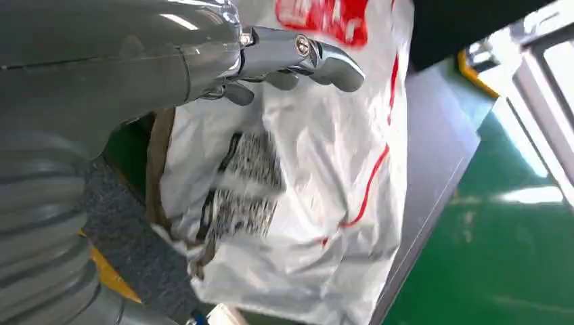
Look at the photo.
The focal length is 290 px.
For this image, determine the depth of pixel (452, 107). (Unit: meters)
approximately 0.423 m

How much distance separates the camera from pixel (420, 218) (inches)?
approximately 13.3 in

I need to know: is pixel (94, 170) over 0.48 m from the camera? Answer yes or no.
yes

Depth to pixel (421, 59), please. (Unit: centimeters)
approximately 38.1 cm

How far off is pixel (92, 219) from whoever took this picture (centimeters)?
approximately 80.6 cm

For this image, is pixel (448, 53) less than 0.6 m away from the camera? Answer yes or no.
yes

